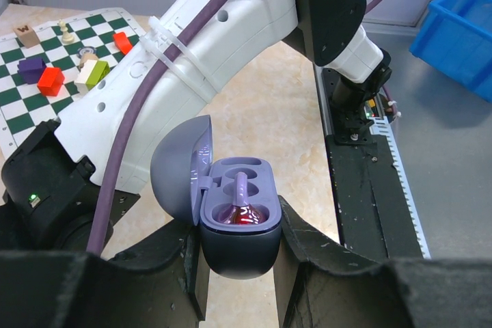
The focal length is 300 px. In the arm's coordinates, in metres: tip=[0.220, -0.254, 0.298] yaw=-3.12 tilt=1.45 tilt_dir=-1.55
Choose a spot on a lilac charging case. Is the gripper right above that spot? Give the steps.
Lilac charging case: at (192, 181)
Going straight down, the gripper lands at: (240, 202)
Error right in the picture ≈ -0.017 m
Error up in the picture ≈ -0.018 m (measured parallel to the ground, though from here the point appears above the landing spot)
Picture right, in the arm's axes = (cos(yaw), sin(yaw)) = (cos(-3.12), sin(-3.12)) = (-1.000, -0.022)
Picture up, in the arm's axes = (-sin(yaw), cos(yaw)) = (0.022, -1.000)
Move = error right × picture right + error up × picture up = -0.017 × (-1.000, -0.022) + (-0.018) × (0.022, -1.000) = (0.017, 0.018) m
Goal = tip + move = (0.220, -0.254) + (0.017, 0.018) = (0.237, -0.236) m
Length of the move = √(0.017² + 0.018²) = 0.025 m
Lined up (within 0.02 m)? 0.025 ≥ 0.02, so no
